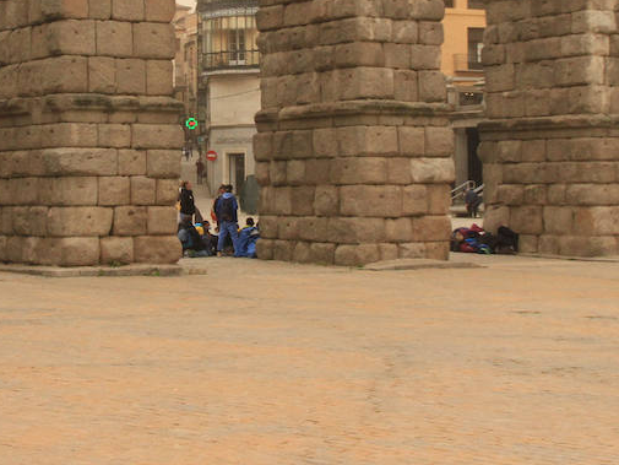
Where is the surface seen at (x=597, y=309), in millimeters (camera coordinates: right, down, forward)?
(2407, 640, 12420)

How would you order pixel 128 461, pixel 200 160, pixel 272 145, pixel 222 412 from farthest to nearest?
pixel 200 160 > pixel 272 145 > pixel 222 412 > pixel 128 461

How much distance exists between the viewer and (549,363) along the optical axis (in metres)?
8.78

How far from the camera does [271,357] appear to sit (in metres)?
8.85

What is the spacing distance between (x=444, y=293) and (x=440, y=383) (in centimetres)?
616

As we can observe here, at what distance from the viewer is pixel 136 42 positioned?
51.4 feet

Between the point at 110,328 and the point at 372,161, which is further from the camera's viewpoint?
the point at 372,161

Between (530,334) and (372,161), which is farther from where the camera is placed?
(372,161)

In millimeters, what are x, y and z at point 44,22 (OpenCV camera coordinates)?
(-2832, -2241, 15456)

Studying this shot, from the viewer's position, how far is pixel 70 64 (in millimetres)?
15206

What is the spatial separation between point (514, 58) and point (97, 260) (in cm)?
743

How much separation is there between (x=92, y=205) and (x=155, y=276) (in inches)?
41.9

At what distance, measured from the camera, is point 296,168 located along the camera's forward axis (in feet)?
59.8

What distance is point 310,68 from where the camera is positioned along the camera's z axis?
1801 cm

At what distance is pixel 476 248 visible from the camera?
20.5 m

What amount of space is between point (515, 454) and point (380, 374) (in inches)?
89.0

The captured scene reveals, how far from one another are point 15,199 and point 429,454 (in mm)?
10830

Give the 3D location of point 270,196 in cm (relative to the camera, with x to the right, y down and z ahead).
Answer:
(-50, -46, 1873)

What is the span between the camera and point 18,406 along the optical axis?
6823 millimetres

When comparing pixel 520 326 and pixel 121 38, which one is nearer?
pixel 520 326

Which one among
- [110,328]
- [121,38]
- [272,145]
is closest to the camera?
[110,328]

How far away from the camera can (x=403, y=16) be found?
17589 millimetres

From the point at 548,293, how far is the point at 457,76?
1623 inches
